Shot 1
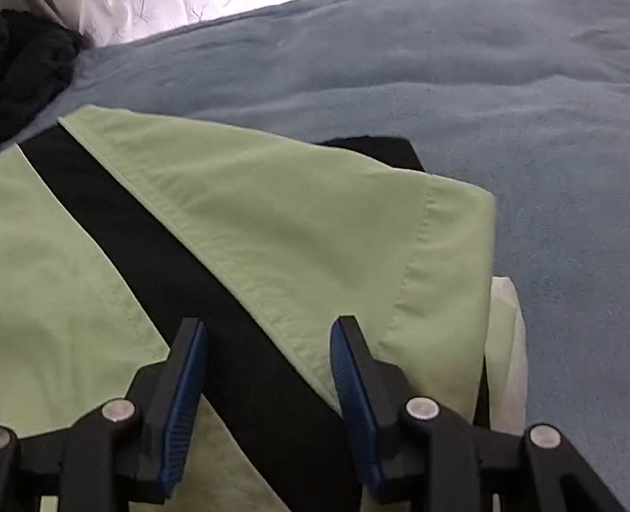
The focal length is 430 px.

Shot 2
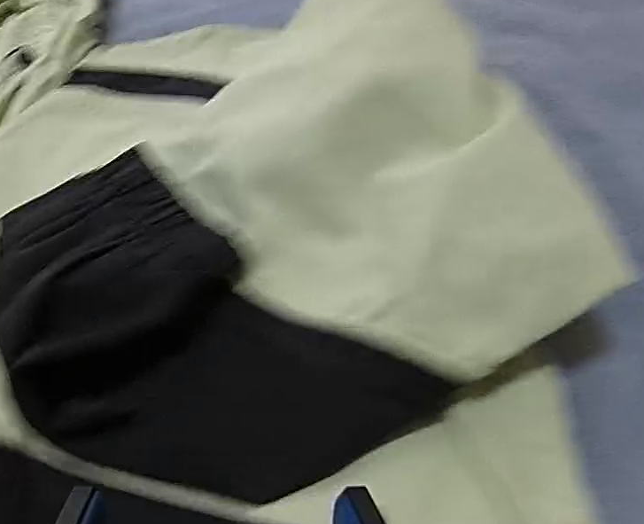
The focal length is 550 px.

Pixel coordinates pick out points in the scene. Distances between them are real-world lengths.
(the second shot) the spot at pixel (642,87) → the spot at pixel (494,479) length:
9.7 inches
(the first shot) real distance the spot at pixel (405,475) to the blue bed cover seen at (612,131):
14.7 inches
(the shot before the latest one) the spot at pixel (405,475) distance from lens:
2.7 inches
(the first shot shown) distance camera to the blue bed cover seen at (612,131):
11.9 inches
